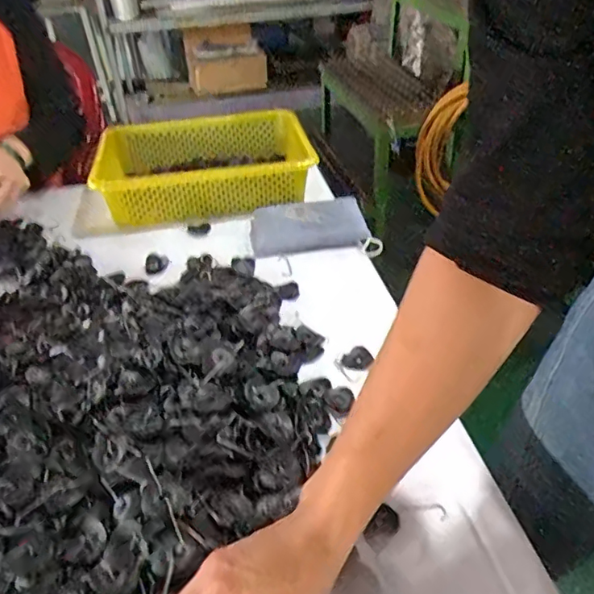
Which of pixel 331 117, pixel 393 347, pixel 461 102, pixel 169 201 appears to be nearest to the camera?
pixel 393 347

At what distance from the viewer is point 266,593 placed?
12.54 inches

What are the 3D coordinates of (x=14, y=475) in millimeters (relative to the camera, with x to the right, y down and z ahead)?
(-250, 158, 485)

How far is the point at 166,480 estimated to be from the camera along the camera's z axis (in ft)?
1.56

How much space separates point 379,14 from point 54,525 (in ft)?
8.99

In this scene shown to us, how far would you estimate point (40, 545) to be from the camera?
431 mm

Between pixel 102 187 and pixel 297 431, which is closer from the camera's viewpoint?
pixel 297 431

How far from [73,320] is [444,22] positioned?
7.433 ft

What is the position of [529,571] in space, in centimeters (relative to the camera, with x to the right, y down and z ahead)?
(18.0, 21.3, 42.4)

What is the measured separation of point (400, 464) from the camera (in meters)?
0.35

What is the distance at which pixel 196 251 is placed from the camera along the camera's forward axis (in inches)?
32.49

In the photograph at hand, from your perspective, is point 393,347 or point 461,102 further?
point 461,102

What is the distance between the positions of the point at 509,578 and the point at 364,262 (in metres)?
0.47

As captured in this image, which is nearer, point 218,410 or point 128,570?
point 128,570

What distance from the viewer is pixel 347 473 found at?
1.109 feet

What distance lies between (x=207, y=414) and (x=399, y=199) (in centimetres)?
119.7

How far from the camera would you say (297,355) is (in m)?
0.63

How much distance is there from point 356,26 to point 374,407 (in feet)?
8.57

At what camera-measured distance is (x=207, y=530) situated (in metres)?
0.45

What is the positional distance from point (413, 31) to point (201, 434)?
2335mm

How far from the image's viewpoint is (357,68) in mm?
2401

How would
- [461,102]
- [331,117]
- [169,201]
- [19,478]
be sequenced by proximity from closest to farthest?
[19,478]
[169,201]
[461,102]
[331,117]

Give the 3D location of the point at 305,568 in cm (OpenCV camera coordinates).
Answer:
(0.5, 16.0, 32.3)
